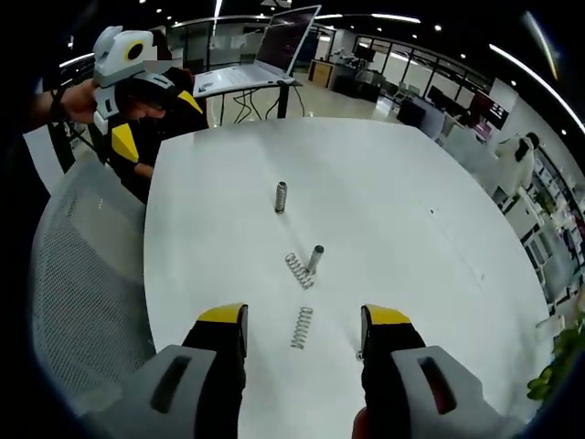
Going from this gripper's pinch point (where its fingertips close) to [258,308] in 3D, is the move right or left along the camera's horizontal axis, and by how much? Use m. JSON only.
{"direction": "left", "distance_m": 0.055}

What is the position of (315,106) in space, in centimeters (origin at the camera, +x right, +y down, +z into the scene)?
(28.0, -207.3, 297.9)

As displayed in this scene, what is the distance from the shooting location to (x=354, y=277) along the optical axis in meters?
0.263

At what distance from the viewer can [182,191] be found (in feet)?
1.039

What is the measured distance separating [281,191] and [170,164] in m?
0.303

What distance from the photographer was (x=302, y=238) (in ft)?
0.960

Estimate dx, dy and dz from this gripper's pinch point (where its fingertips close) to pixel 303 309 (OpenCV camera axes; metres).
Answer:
(0.000, 0.045, 0.098)

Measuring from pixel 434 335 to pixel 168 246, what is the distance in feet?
1.429

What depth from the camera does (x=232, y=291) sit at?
0.226 metres

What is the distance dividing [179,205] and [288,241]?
0.206 meters

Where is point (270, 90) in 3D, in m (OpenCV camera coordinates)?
(-0.633, -2.830, 3.369)

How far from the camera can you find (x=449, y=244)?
0.334 metres

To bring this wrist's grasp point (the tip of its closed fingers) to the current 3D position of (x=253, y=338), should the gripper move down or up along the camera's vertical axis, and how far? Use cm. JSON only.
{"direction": "down", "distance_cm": 7.3}

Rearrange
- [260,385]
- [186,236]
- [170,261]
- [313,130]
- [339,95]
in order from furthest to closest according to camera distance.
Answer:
1. [339,95]
2. [313,130]
3. [186,236]
4. [170,261]
5. [260,385]

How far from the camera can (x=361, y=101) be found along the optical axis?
393.1 cm

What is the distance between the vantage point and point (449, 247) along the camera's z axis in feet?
1.077

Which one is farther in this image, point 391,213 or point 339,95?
point 339,95

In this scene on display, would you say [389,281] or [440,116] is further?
[440,116]

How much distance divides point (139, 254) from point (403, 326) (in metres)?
0.363

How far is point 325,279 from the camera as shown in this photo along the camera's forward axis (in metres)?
0.256

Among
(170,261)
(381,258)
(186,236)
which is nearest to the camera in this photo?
(170,261)

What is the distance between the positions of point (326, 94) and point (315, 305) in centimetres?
475.1

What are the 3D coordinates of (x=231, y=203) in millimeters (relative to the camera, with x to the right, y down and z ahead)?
(-116, -34, 315)

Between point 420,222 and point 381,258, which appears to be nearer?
point 381,258

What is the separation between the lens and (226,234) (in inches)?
10.88

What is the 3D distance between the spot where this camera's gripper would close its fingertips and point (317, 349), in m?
0.114

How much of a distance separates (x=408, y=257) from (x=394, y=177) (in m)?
0.237
